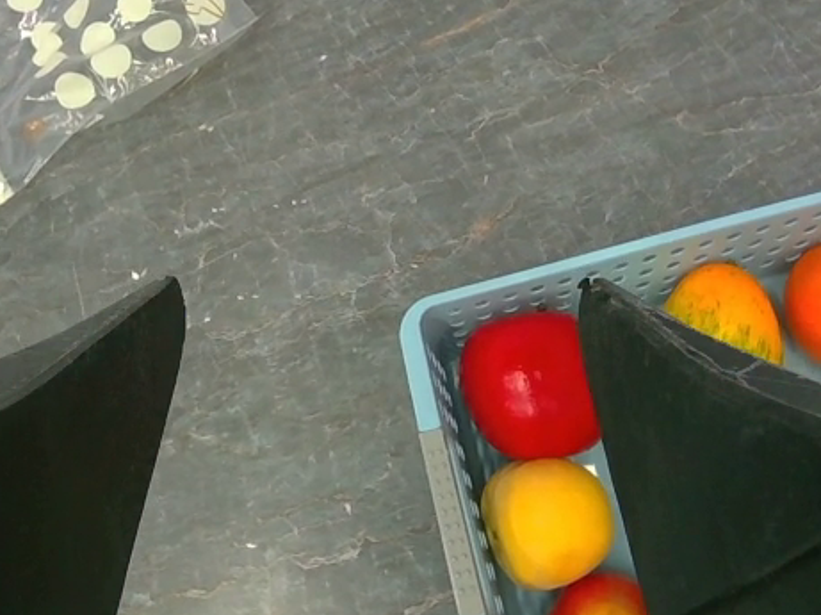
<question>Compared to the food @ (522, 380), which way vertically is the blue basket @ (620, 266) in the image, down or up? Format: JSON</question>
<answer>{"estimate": "up"}</answer>
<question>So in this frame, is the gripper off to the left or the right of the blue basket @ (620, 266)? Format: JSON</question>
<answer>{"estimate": "left"}</answer>
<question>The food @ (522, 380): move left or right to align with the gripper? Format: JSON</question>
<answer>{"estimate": "left"}</answer>
